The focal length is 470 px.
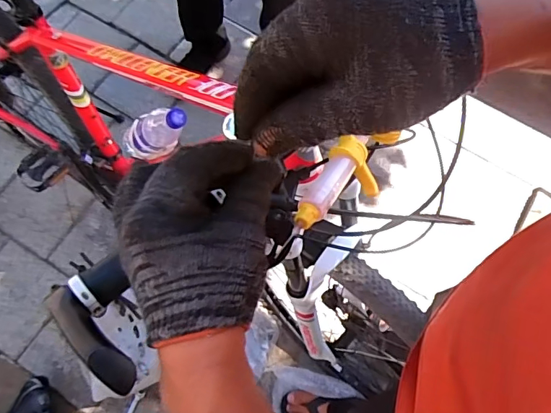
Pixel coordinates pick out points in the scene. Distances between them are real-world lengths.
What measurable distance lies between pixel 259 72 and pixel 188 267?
0.379 feet

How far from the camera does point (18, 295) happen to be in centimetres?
130.8

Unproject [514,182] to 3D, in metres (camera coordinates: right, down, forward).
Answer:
(0.759, -0.077, 1.500)

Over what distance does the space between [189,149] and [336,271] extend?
47.6cm

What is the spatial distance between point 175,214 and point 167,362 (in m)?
0.09

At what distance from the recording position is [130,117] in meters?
1.50

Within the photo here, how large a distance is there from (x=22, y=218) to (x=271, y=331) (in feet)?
2.61

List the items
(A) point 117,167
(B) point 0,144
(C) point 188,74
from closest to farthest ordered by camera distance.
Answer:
(C) point 188,74, (A) point 117,167, (B) point 0,144

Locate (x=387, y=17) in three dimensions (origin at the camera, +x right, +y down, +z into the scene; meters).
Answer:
(0.054, -0.091, 0.228)

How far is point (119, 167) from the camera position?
1084 mm

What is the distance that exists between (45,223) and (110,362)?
48.45 inches

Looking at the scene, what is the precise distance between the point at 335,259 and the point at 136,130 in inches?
16.48

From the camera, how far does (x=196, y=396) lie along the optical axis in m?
0.26

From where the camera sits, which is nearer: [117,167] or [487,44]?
[487,44]

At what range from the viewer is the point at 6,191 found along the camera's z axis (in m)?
1.40

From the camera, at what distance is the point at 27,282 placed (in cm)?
131.7

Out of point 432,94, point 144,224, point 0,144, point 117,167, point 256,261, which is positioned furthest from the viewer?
point 0,144

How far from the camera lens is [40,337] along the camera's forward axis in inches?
49.98

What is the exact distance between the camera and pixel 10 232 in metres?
1.36

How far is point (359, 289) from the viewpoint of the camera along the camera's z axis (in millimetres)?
708

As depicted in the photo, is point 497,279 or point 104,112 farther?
point 104,112

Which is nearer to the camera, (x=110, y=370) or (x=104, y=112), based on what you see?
(x=110, y=370)

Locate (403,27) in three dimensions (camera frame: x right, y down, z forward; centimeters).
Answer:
(6.2, -8.7, 22.9)
